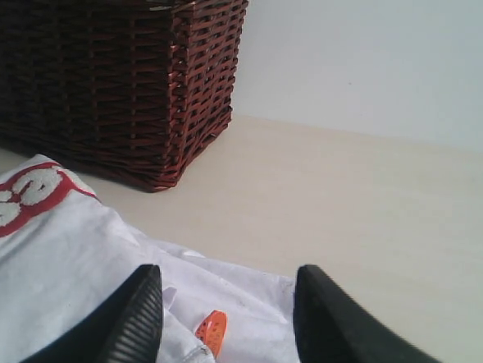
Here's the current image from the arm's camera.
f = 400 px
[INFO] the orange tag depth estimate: 300 millimeters.
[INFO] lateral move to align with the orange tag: Left 11 millimeters.
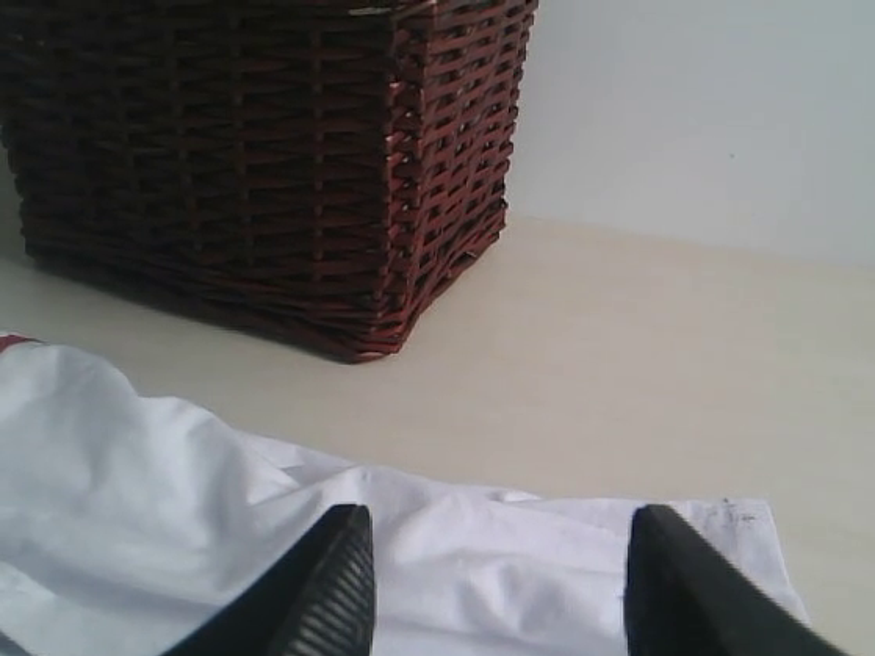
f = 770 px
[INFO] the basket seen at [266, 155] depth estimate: 407 millimeters.
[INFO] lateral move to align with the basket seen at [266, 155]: Left 118 millimeters.
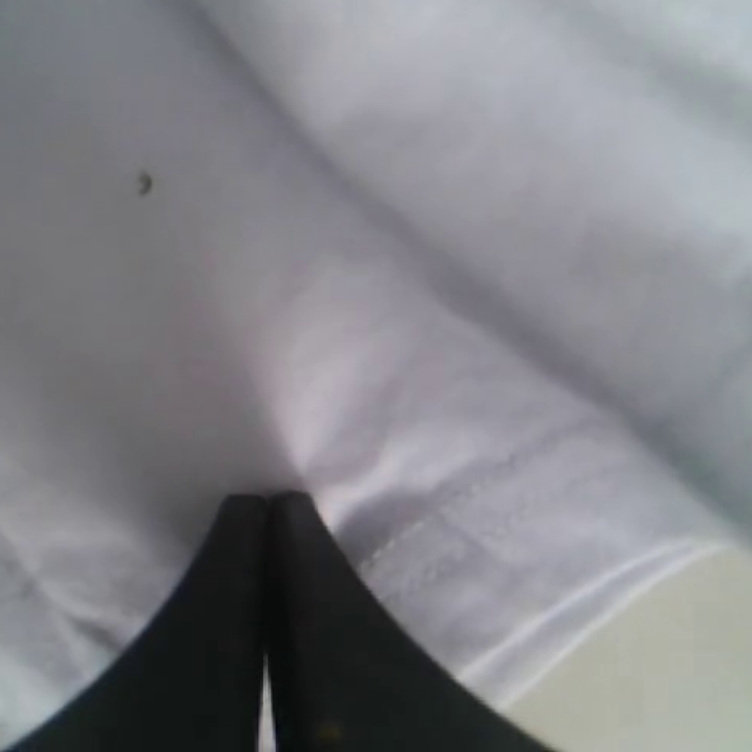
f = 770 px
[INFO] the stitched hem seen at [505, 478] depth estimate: 114 millimeters.
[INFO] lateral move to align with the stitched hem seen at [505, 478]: Right 36 millimeters.
